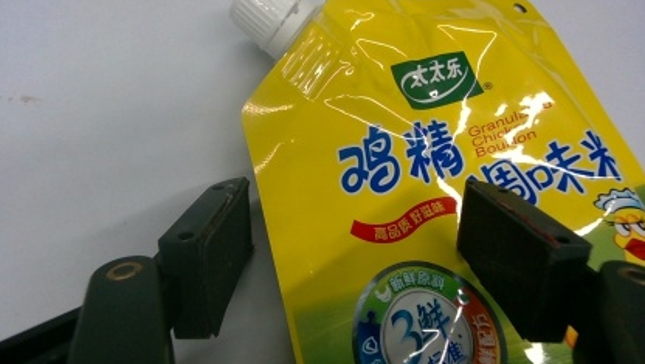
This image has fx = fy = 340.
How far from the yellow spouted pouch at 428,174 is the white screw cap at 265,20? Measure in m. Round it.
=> 0.07 metres
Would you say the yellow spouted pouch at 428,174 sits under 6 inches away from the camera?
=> yes
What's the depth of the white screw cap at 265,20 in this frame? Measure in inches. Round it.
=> 4 inches
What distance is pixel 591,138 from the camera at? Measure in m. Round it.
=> 0.11 metres
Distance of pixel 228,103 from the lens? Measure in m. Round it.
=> 0.11 metres
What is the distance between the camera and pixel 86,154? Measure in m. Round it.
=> 0.10 metres
